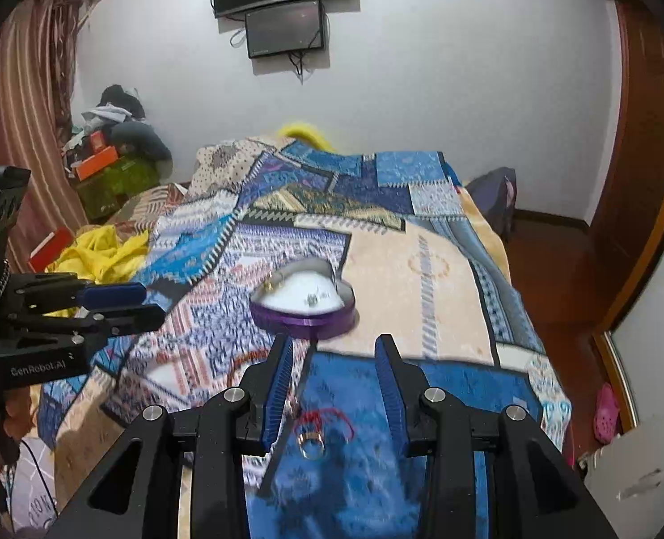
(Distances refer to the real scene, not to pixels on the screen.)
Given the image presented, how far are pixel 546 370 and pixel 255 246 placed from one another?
38.6 centimetres

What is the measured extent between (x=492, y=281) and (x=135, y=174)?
1852 millimetres

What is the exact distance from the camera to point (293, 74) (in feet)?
3.821

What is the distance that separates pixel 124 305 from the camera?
160mm

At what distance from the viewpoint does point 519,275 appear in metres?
1.154

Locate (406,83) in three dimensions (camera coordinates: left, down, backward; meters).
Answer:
(-0.376, -0.944, -1.131)

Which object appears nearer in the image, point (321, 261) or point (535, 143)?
point (321, 261)

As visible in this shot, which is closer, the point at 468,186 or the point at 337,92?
the point at 337,92

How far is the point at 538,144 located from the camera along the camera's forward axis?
1.171 m

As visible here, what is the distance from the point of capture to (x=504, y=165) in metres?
1.313

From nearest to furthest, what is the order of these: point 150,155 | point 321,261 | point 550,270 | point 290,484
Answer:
point 290,484 < point 321,261 < point 550,270 < point 150,155

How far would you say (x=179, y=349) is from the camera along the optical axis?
8.82 inches

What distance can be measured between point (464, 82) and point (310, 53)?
79.5 cm

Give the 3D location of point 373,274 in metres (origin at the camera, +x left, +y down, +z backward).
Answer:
(-0.049, 0.006, -0.321)

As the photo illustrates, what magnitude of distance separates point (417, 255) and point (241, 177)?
1.561ft

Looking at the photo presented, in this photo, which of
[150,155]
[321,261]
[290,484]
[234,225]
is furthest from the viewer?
[150,155]

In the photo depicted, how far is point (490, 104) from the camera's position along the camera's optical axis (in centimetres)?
110.5

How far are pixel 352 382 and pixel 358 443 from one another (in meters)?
0.052

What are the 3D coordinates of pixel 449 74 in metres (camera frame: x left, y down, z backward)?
(-0.596, -0.995, -1.052)

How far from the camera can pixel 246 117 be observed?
1336mm

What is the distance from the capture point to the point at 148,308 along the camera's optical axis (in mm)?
144

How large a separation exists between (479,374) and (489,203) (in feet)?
4.237

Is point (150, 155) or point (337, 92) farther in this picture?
point (150, 155)
